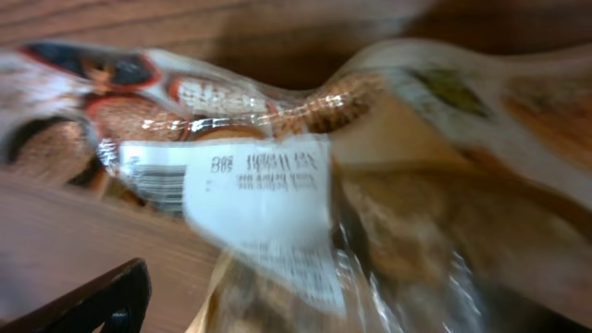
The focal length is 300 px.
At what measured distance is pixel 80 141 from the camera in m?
0.160

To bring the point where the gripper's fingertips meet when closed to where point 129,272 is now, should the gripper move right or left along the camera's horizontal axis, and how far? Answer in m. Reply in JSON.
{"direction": "left", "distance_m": 0.046}

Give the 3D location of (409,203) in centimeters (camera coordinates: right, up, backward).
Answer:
(3.7, -1.2, -9.6)

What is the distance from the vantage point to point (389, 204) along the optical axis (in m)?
0.099

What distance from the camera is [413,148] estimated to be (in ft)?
0.294

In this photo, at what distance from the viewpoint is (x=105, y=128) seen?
146 millimetres

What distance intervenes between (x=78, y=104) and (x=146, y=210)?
6.3cm

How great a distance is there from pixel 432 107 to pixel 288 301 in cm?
11.0

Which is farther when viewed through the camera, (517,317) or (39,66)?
(39,66)

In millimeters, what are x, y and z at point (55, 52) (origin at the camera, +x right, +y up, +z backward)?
(-109, 52, -136)

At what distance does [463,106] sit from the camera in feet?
0.266

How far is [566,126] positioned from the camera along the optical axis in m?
0.076

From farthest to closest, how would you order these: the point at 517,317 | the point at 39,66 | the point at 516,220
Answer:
the point at 39,66 > the point at 516,220 > the point at 517,317

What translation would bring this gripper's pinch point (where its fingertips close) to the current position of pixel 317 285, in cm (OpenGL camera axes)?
(1.0, -1.4, -2.6)

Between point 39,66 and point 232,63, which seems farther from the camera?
point 39,66

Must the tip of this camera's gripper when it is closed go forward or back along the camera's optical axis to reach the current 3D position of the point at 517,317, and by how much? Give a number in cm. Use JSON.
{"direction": "back", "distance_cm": 3.2}

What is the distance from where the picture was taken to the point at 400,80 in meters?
0.083

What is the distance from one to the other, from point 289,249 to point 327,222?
0.80 inches

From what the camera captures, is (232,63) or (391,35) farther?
(232,63)

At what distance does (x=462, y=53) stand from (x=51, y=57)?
0.170 metres

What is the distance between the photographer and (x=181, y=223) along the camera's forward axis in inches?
6.17

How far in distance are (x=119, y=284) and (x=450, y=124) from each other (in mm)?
100

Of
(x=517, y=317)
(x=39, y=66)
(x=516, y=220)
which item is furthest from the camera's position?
(x=39, y=66)

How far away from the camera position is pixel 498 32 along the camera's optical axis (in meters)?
0.073

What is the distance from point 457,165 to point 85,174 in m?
0.188

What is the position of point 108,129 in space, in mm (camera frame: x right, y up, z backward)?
(-90, 18, -146)

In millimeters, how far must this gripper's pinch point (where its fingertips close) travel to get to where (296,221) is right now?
22
